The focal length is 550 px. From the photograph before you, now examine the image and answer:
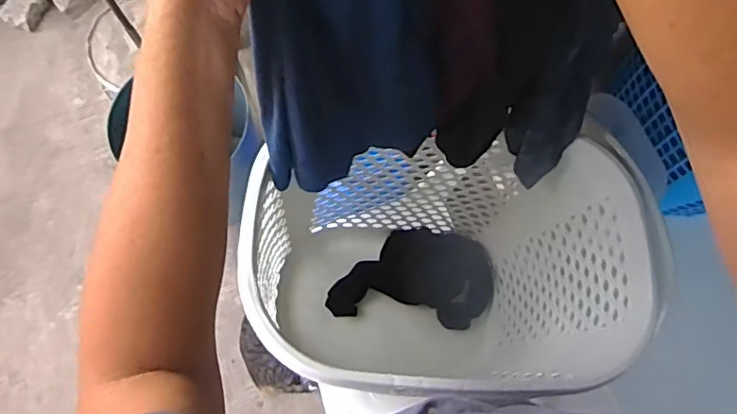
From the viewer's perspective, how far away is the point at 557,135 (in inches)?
26.31

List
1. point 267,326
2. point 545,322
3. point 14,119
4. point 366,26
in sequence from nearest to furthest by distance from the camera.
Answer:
point 366,26 → point 267,326 → point 545,322 → point 14,119

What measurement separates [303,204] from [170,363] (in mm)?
673

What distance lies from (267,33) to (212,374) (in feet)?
0.828

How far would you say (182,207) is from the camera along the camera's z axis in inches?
12.32

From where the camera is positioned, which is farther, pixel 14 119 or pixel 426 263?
pixel 14 119

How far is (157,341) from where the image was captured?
306 millimetres

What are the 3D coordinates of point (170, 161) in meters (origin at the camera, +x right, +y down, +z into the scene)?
(-0.109, -0.025, 0.304)

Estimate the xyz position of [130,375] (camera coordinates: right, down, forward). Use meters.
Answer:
(-0.128, 0.091, 0.298)

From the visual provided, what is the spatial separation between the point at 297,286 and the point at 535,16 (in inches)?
23.35

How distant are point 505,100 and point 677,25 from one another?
40.4 cm

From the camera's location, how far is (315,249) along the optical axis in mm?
981

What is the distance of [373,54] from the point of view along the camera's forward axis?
0.491 metres

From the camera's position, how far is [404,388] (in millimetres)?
546

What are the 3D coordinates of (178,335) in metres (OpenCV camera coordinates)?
(-0.107, 0.072, 0.312)

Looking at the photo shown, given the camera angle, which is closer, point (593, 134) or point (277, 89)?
point (277, 89)

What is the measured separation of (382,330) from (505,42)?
1.871 ft

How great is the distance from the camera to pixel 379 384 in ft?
1.765

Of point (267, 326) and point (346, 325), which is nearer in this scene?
point (267, 326)

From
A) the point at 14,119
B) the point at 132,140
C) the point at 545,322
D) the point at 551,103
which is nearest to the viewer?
the point at 132,140

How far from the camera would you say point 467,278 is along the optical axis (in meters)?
0.999

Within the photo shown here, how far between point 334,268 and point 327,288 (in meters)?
0.038

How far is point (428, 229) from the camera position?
1.000m
